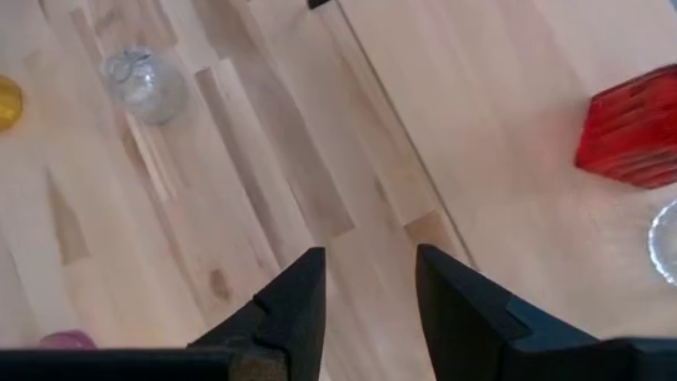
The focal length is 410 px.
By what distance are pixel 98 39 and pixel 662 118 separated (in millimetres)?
526

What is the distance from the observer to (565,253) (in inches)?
10.25

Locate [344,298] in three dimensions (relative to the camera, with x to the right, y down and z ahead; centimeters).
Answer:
(0.6, 10.9, 40.9)

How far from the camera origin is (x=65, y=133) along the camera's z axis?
1.472ft

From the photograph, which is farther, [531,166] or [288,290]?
[531,166]

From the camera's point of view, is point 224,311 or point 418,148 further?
point 224,311

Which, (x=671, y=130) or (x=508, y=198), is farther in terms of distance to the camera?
(x=508, y=198)

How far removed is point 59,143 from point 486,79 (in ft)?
1.469

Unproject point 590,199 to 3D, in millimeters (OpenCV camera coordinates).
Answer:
(163, 6, 263)

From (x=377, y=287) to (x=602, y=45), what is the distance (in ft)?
0.901

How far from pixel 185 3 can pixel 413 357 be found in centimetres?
45.5

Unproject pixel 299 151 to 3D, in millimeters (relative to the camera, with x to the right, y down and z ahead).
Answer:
(-41, -42, 430)

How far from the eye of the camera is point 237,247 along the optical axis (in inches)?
16.61

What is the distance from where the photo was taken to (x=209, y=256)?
0.423 meters

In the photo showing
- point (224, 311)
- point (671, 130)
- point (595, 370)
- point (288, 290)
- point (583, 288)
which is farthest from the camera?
point (224, 311)

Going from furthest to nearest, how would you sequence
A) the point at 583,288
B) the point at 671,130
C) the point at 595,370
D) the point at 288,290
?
the point at 583,288, the point at 671,130, the point at 288,290, the point at 595,370

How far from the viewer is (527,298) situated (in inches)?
10.20

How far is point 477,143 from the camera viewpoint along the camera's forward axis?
273mm

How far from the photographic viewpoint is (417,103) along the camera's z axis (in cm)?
27.9

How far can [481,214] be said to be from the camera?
267mm

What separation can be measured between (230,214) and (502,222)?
27.3 centimetres

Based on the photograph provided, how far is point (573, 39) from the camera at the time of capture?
276mm

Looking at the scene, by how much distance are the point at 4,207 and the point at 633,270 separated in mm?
591
